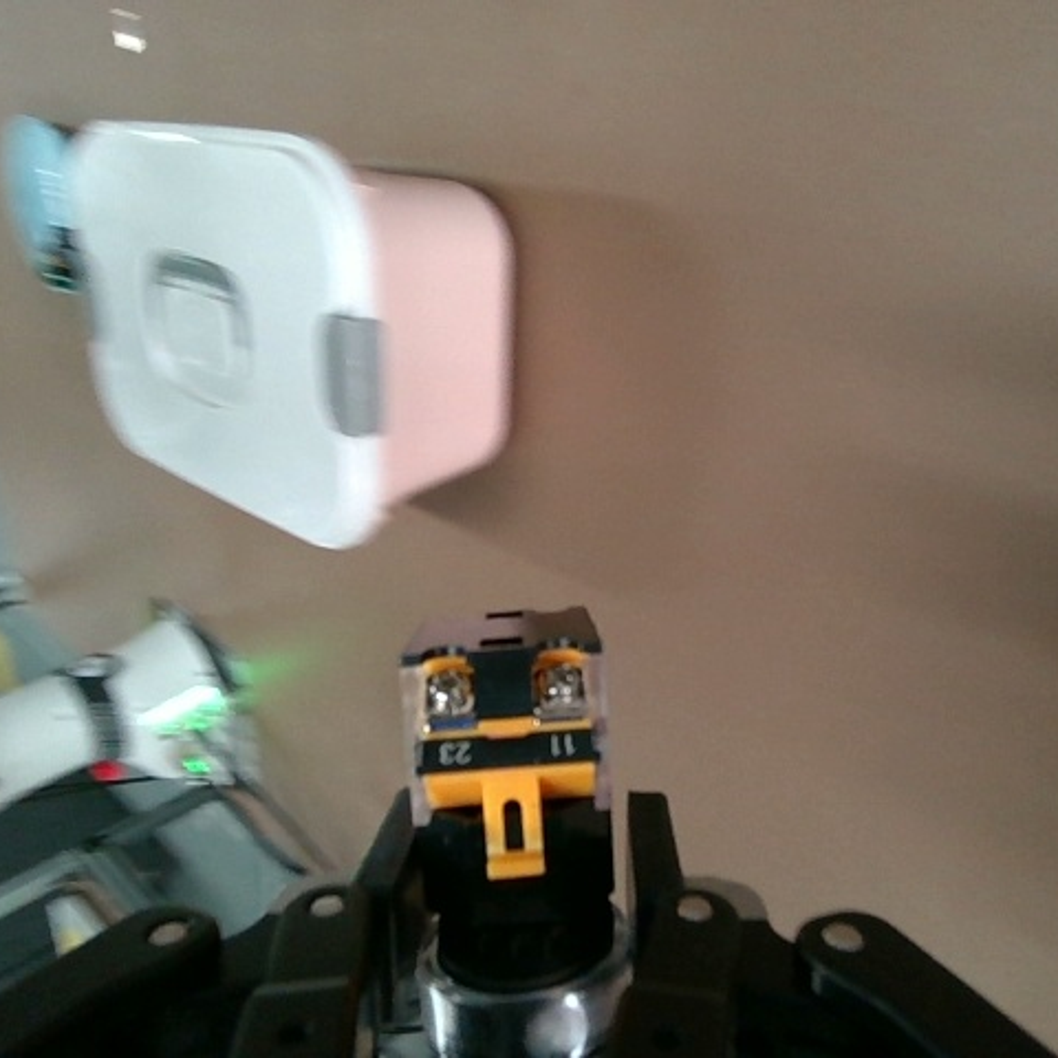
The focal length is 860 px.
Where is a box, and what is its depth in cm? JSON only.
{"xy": [236, 375], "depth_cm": 52.9}
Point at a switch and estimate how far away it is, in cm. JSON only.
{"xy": [508, 737], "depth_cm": 13.3}
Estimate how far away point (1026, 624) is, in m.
0.421
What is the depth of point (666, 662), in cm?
57.8
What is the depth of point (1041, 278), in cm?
37.5
